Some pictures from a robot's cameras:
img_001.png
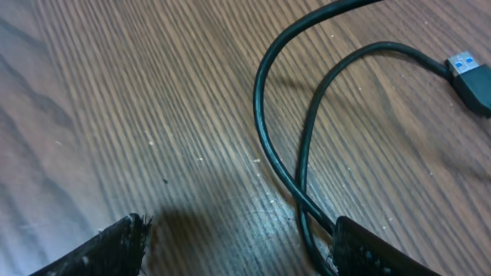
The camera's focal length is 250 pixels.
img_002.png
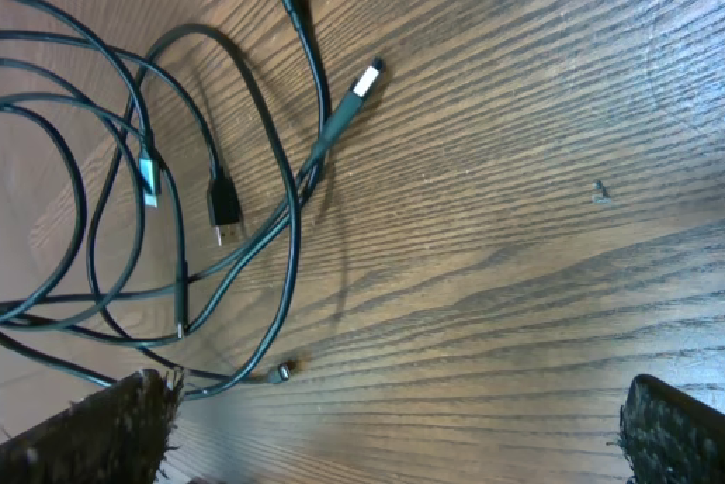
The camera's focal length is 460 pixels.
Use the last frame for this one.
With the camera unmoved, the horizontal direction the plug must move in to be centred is right.
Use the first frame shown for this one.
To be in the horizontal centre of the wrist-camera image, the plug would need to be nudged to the left.
